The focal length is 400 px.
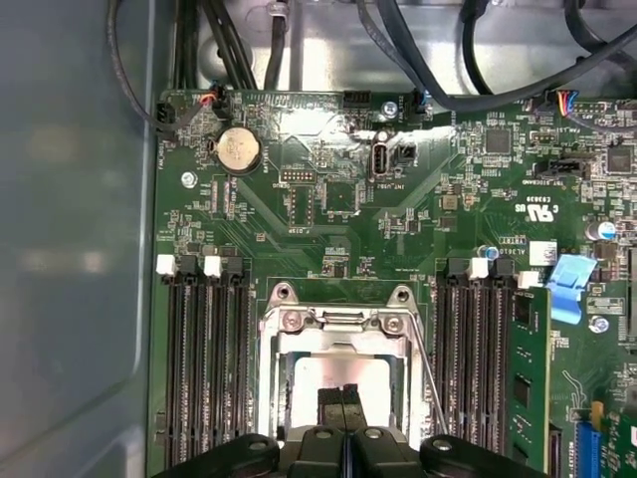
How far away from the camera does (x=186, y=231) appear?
0.614ft

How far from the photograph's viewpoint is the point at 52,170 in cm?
12.2

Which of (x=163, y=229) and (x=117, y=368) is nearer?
(x=117, y=368)

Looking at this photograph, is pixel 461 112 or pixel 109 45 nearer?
pixel 109 45

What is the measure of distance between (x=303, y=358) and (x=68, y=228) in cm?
10.6

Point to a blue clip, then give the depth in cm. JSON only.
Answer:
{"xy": [567, 289], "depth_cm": 18.1}

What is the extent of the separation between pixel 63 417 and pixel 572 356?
0.211 m

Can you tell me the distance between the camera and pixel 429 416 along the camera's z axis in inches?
7.14

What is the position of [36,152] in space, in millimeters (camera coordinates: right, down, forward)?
(-82, -27, 115)

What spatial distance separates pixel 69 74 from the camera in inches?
5.05

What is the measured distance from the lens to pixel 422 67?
14.9 centimetres

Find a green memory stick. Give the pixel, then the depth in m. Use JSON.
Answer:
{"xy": [528, 369], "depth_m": 0.163}

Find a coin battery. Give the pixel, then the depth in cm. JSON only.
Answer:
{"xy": [240, 149], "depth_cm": 18.2}

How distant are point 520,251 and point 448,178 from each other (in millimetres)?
48

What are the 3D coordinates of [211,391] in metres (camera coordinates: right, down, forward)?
(-0.049, 0.069, 0.182)

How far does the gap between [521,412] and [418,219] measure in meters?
0.094

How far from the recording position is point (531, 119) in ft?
0.614

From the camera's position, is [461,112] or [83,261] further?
[461,112]

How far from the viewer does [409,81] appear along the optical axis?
202 millimetres

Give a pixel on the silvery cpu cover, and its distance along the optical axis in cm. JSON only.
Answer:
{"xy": [333, 321], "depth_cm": 17.9}

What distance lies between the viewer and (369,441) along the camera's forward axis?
0.105m
